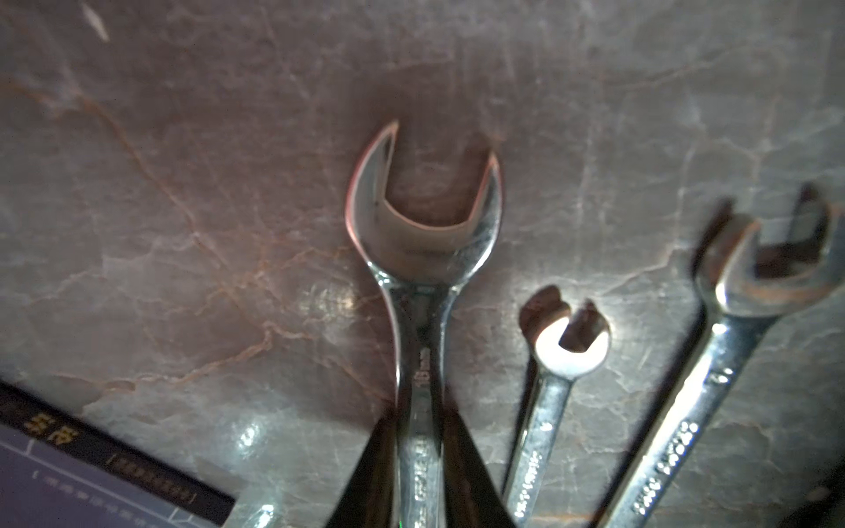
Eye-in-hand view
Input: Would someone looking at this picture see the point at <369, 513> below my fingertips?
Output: Yes.
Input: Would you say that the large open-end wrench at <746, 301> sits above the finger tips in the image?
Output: Yes.
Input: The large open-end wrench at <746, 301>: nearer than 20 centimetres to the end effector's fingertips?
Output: Yes.
